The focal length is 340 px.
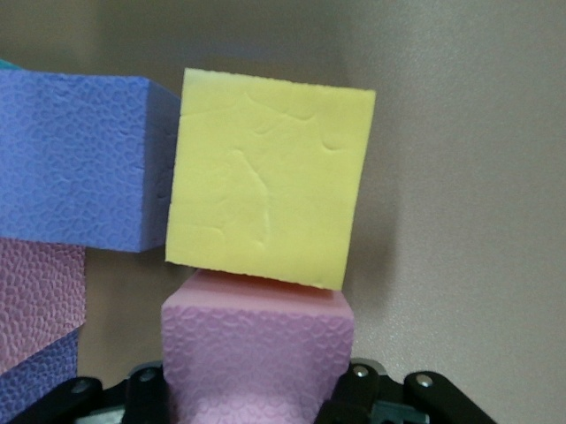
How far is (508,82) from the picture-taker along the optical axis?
0.493 feet

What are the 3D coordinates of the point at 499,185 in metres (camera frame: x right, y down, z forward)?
(0.097, -0.012, 0.154)

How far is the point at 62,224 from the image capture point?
4.64 inches

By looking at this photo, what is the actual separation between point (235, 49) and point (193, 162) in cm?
8.4

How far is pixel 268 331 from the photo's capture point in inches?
4.16

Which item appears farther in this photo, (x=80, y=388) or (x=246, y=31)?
(x=246, y=31)

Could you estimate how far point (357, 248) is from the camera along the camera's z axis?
0.165 metres

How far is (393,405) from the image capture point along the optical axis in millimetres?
103

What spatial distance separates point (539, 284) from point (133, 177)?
178 mm

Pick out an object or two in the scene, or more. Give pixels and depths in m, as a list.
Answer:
- purple block (80, 163): 0.115 m
- pink block (256, 352): 0.107 m
- yellow block (269, 181): 0.108 m

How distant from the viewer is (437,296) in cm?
16.1

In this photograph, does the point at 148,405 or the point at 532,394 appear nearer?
the point at 148,405

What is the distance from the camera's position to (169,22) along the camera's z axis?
0.168m

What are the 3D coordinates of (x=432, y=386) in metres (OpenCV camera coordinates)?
(0.045, 0.052, 0.102)

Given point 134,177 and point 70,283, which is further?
point 70,283

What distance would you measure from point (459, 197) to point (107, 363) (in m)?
0.203

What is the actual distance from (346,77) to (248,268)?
0.103m

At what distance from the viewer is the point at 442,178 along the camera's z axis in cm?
15.7
